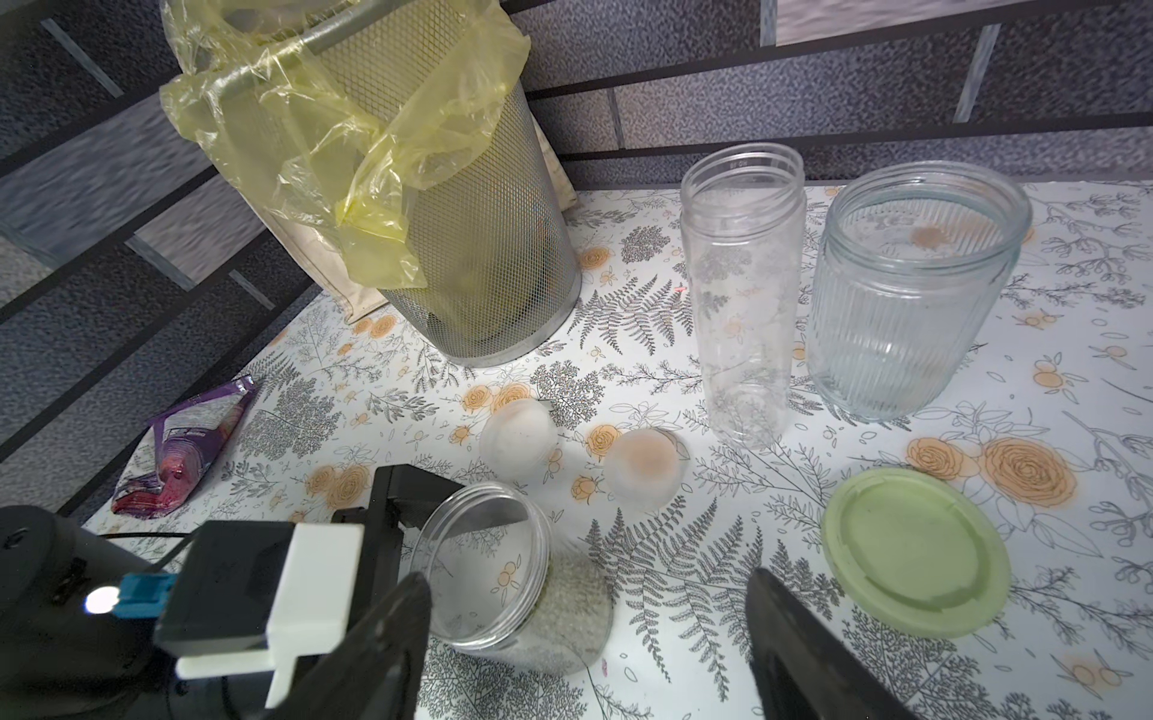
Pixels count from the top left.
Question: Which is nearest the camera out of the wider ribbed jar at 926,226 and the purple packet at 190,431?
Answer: wider ribbed jar

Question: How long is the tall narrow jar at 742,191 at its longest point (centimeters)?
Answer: 18.6

